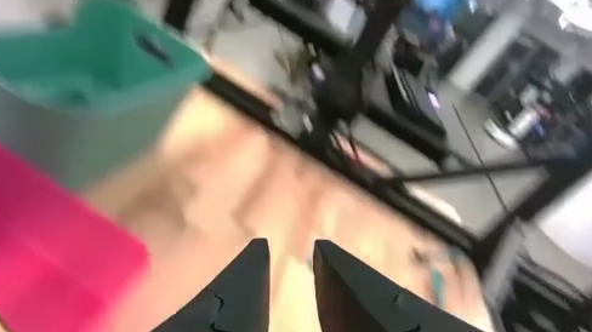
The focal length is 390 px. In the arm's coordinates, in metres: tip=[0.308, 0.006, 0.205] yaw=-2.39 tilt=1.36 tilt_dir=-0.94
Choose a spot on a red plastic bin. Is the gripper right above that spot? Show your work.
Red plastic bin: at (50, 259)
Going straight down, the gripper lands: below the picture
Gap right in the picture ≈ -0.085 m
Gap up in the picture ≈ 0.151 m
Picture right, in the arm's axes = (cos(yaw), sin(yaw)) = (cos(-2.39), sin(-2.39)) = (-0.731, -0.683)
Picture up, in the arm's axes = (-sin(yaw), cos(yaw)) = (0.683, -0.731)
Move = gap right × picture right + gap up × picture up = -0.085 × (-0.731, -0.683) + 0.151 × (0.683, -0.731) = (0.165, -0.052) m
New position = tip + move = (0.308, 0.006) + (0.165, -0.052) = (0.473, -0.046) m
Length of the move = √(0.165² + (-0.052)²) = 0.173 m
Lined up (within 0.02 m)? 0.173 ≥ 0.02, so no
